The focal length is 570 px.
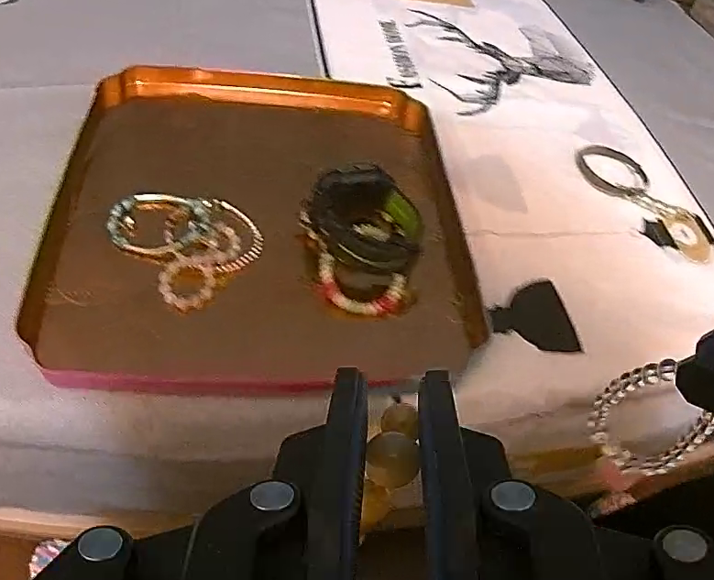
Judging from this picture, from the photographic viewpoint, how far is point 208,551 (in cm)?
6.7

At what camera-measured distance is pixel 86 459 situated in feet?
0.891

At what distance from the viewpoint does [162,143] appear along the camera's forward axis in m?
0.368

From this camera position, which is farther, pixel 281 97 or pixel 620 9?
pixel 620 9

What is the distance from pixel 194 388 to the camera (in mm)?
264

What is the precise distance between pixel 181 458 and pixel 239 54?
33.6 centimetres

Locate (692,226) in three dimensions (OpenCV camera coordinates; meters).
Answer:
(0.284, -0.049, 0.417)

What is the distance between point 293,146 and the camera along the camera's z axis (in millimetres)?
387

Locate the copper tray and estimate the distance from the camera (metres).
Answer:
(250, 85), 0.409 metres

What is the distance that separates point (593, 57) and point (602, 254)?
0.328 meters

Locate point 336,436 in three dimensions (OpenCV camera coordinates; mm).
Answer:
(-4, 25, 95)

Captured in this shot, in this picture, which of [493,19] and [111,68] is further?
[493,19]

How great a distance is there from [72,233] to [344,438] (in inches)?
11.10

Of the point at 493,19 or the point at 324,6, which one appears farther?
the point at 493,19

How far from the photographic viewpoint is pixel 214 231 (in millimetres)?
329

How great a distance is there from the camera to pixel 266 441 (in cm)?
27.9

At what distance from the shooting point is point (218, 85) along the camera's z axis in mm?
406

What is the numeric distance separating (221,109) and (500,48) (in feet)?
1.020

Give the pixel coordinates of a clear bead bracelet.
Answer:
(640,415)
